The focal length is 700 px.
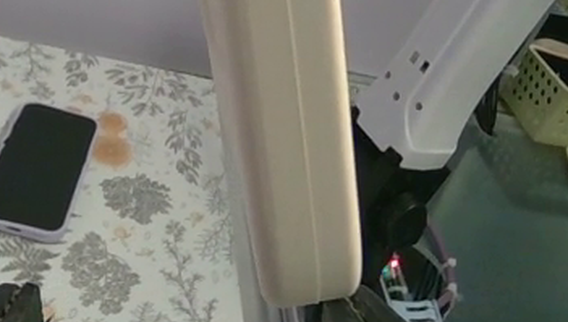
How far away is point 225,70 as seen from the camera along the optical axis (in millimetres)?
70

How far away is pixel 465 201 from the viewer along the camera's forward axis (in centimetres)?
76.4

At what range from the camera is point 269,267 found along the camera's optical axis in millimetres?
78

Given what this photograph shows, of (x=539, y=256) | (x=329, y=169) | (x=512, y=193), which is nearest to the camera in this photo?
(x=329, y=169)

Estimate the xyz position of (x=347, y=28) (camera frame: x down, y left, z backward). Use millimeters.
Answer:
(-158, -72, -838)

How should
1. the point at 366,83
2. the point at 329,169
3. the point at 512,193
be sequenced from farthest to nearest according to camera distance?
the point at 366,83
the point at 512,193
the point at 329,169

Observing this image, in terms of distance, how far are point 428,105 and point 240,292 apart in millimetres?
209

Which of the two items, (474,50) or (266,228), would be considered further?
(474,50)

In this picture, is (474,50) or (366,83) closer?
(474,50)

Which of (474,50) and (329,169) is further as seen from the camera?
(474,50)

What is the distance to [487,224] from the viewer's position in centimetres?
75.0

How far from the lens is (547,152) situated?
90.1cm

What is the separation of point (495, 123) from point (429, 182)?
40.0cm

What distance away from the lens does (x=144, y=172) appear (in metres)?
0.63

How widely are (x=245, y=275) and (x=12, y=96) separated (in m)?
0.28

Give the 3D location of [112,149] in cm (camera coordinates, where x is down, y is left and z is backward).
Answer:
(-1.0, 15.8, -63.2)

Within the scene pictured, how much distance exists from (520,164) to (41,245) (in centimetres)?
56.3

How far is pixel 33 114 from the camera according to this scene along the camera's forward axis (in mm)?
610

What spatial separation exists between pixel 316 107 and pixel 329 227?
1.4 centimetres

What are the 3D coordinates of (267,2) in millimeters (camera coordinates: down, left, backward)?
(-15, 2, -66)

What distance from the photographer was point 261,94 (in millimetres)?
69

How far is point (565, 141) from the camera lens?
2.970 feet

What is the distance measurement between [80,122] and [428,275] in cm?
33.5
